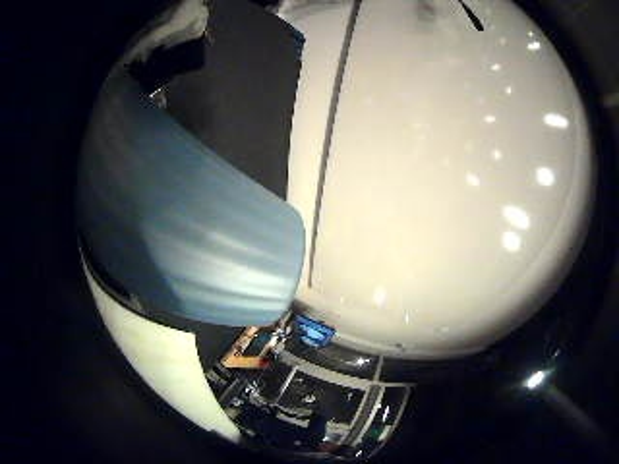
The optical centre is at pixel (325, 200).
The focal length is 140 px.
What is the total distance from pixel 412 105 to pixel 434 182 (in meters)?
0.26

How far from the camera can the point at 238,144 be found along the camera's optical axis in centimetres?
31.6

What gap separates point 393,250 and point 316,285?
1.990ft

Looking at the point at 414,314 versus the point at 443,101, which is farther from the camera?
the point at 414,314

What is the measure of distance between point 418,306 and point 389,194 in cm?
77.2

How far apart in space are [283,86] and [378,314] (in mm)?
1345

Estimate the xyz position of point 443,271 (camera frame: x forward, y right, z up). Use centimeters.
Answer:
(55.3, 50.5, -34.9)

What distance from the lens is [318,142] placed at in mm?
506

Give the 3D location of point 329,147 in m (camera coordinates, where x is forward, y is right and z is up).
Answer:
(0.508, -0.030, 0.182)

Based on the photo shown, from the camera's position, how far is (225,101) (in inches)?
9.17

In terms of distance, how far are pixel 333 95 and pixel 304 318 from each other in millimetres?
1668

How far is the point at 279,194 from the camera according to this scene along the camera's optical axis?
0.56 meters

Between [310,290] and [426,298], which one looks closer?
[426,298]

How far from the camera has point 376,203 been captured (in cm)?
53.6

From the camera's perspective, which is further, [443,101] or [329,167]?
[329,167]

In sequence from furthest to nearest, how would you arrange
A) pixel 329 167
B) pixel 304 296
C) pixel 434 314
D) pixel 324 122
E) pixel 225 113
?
pixel 304 296 > pixel 434 314 > pixel 329 167 > pixel 324 122 > pixel 225 113

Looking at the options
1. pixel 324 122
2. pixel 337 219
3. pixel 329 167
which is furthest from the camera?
pixel 337 219

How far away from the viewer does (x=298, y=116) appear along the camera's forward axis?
48.7 cm

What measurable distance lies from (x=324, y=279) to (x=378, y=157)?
0.76 metres

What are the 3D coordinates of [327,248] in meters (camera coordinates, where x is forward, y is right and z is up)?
(0.707, -0.051, -0.249)

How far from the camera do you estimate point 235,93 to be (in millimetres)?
246

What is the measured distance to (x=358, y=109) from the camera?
1.384ft

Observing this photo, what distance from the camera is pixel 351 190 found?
54.7 cm
